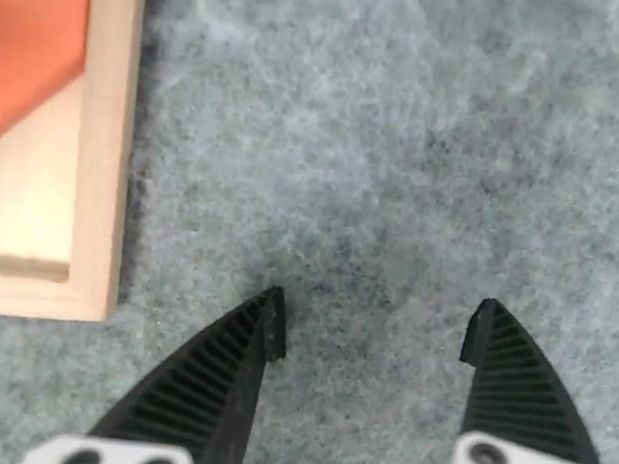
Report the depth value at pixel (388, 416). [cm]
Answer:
about 13.2 cm
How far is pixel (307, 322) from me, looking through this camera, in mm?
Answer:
about 125 mm
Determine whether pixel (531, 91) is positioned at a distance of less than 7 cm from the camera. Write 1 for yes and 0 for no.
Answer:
0
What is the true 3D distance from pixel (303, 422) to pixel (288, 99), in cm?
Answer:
about 8.9 cm
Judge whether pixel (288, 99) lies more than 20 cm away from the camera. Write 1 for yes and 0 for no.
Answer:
0
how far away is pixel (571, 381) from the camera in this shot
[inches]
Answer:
about 5.5 in
